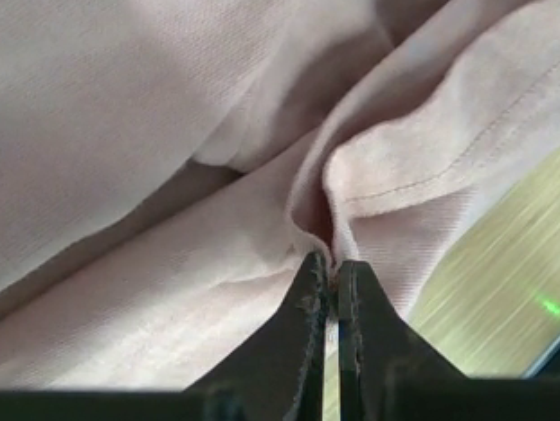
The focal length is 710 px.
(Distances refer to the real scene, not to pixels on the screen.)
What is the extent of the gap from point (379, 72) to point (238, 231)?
47 millimetres

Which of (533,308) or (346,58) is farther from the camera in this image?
(533,308)

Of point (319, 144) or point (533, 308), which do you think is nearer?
point (319, 144)

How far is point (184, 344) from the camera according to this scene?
0.173 m

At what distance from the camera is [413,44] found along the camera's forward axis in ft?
0.524

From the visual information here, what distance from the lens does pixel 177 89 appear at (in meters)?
0.144

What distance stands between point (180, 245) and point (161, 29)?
1.78 inches

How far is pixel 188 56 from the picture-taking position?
0.470ft

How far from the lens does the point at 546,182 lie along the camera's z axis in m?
0.278

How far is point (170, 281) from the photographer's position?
0.502ft

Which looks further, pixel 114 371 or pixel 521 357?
pixel 521 357

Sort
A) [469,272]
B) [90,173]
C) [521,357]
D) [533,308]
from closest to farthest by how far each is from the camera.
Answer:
[90,173]
[469,272]
[533,308]
[521,357]

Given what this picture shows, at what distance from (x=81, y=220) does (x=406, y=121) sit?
7.1 centimetres

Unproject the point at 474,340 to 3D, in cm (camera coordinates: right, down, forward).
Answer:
(8.8, 5.9, 31.7)

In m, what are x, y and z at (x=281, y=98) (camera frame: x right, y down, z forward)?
(0.001, -0.025, 0.160)

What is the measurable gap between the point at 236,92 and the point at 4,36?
4.9cm

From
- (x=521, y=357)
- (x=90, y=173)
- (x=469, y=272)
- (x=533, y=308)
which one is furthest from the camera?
(x=521, y=357)

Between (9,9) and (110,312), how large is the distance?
0.062 meters

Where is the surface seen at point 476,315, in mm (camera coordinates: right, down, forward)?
(86, 46, 304)

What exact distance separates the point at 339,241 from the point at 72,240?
54 mm

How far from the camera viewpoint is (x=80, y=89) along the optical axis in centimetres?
13.3

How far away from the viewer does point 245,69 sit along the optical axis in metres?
0.151

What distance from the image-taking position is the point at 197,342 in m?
0.175
